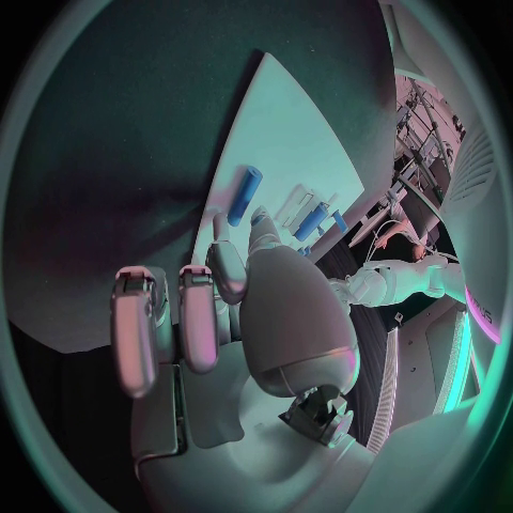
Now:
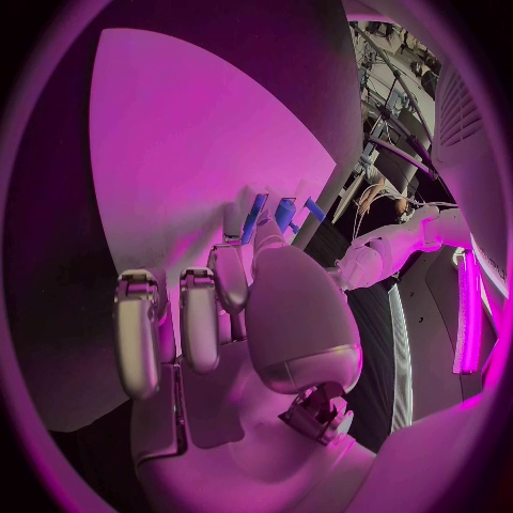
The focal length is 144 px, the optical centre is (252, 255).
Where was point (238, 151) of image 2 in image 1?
[304, 157]
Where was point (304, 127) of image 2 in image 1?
[346, 154]
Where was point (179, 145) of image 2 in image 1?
[276, 140]
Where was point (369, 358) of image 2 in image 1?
[355, 387]
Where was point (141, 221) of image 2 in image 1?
[236, 176]
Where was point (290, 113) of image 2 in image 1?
[340, 142]
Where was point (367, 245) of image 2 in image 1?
[376, 270]
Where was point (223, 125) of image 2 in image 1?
[302, 138]
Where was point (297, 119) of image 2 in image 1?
[343, 147]
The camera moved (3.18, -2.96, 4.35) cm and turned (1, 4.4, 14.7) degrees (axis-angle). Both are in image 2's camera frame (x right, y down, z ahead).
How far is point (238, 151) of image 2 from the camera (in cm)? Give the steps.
In image 1: (304, 157)
Lens distortion: too large to triangulate
Depth by eye ≈ 9.5 cm
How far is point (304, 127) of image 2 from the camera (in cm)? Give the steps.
In image 1: (346, 154)
Lens distortion: too large to triangulate
Depth by eye ≈ 12.6 cm
